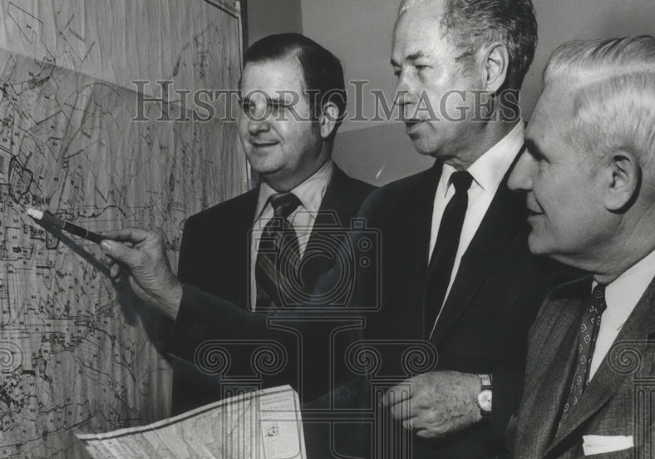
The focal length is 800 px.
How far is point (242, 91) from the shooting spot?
7.71ft

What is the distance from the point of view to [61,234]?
92.6 inches

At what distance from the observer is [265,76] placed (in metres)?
2.34

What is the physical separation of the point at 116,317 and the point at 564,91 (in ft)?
4.63

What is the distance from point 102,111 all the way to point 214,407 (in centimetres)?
93

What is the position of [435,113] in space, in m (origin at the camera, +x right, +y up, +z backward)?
(0.30, 0.32, -2.23)

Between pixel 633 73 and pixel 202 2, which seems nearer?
pixel 633 73

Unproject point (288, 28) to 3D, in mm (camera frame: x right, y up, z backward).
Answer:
(-115, 583, -2334)

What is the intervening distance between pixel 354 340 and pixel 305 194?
444 millimetres

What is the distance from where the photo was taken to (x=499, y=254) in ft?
7.17

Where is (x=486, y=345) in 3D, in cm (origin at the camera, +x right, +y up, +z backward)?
(43, -31, -217)

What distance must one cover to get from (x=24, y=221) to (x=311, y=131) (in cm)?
87

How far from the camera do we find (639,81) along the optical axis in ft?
6.61

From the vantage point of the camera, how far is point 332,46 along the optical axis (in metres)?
2.30

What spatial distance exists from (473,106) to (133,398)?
1294 mm

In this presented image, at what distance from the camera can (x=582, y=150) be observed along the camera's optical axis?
205 centimetres

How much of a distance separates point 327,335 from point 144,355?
1.83ft

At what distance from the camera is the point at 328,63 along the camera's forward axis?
7.55ft

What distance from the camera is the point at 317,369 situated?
7.42 ft
